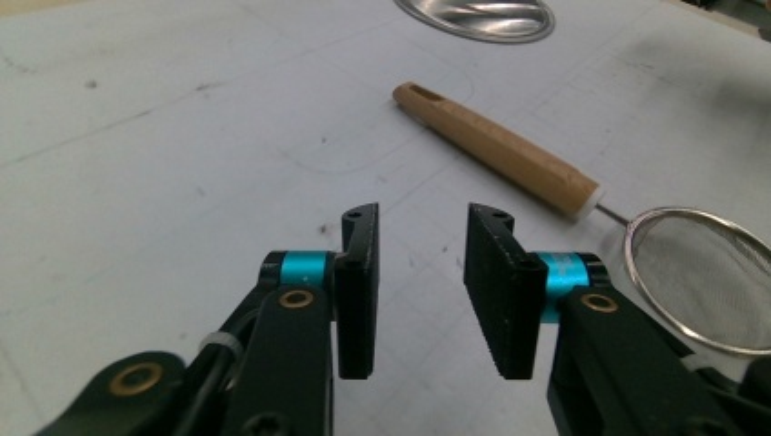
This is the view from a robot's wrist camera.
Longest visible extent of the wooden handle? around 12.1 cm
How broad is the wooden handle? around 1.9 cm
depth from camera for the wooden handle around 19.1 cm
